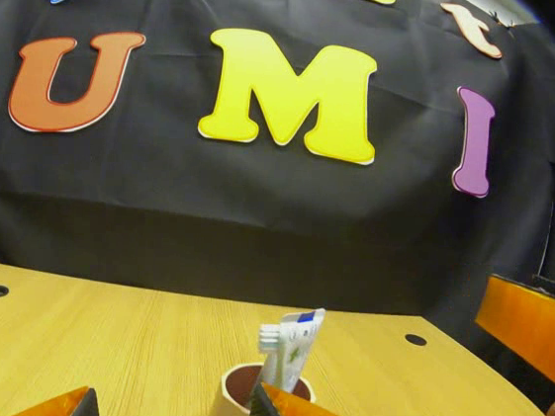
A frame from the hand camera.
Seen from the camera, which is farther off, the surface at 158,318 or the surface at 325,232? Answer in a sentence. Between the surface at 158,318 and the surface at 325,232, the object deeper in the scene is the surface at 325,232.
How far into the scene is the surface at 439,280, counting from the camera? Answer in a sentence. The surface at 439,280 sits 27.7 inches from the camera.
depth from camera for the surface at 33,336
Answer in a sentence. The surface at 33,336 has a depth from the camera of 10.0 inches.
When you look at this photo, can you tell me which of the two, the surface at 275,200 or the surface at 338,389, is positioned farther away from the camera that took it? Answer in a sentence. Of the pair the surface at 275,200 and the surface at 338,389, the one farther out is the surface at 275,200.
